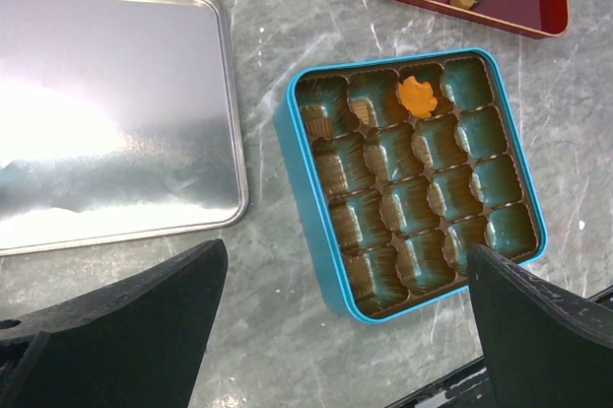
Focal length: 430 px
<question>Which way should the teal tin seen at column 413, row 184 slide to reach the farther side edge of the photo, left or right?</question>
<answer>left</answer>
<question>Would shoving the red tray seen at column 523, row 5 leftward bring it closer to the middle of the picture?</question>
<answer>yes</answer>
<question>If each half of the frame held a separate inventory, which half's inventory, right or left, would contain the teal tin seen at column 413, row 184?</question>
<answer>right</answer>
